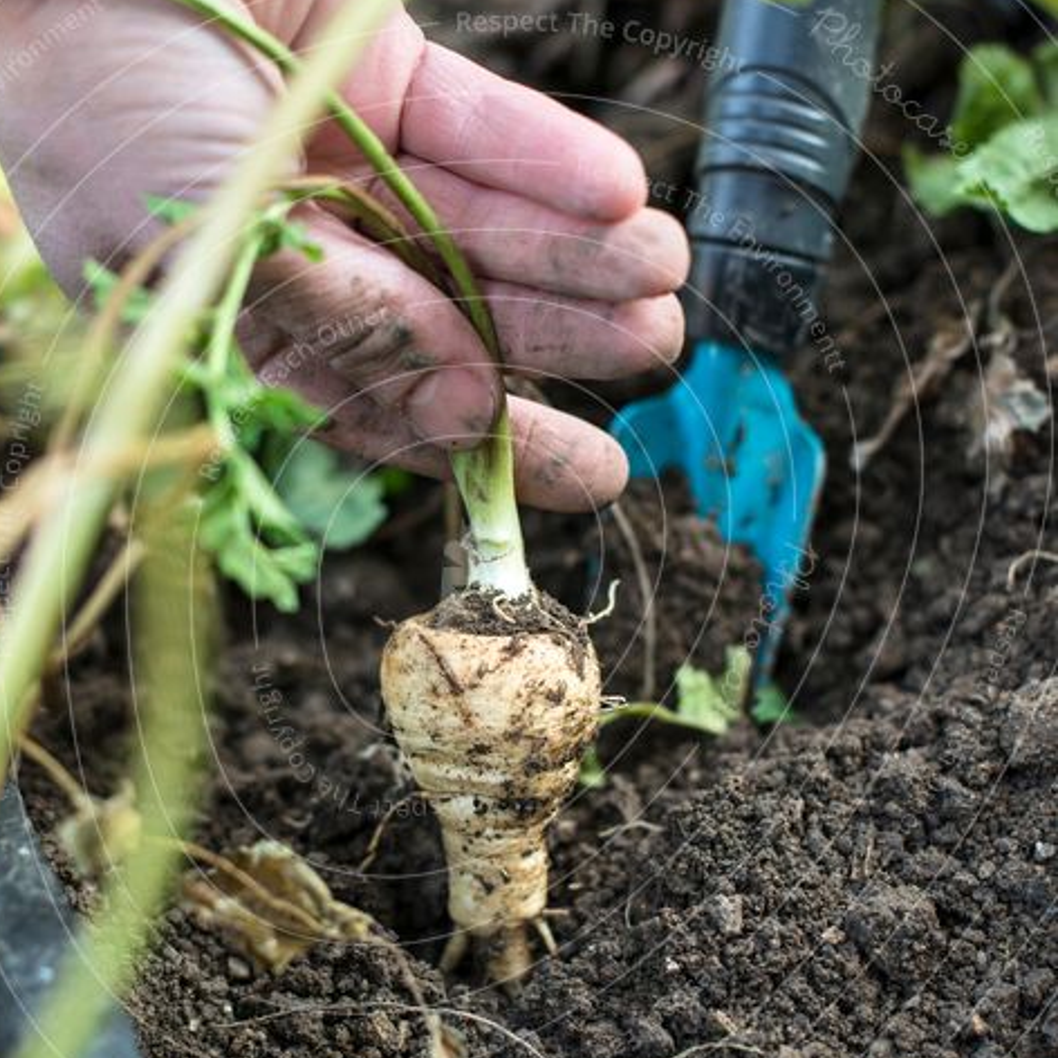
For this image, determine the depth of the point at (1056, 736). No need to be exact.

The depth is 25 inches.

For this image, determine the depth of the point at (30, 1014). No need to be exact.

The depth is 22 inches.

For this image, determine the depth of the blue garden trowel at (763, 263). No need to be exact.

The depth is 28 inches.

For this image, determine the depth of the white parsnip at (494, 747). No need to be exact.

The depth is 24 inches.

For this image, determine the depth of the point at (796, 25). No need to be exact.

The depth is 28 inches.

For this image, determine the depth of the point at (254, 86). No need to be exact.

The depth is 24 inches.

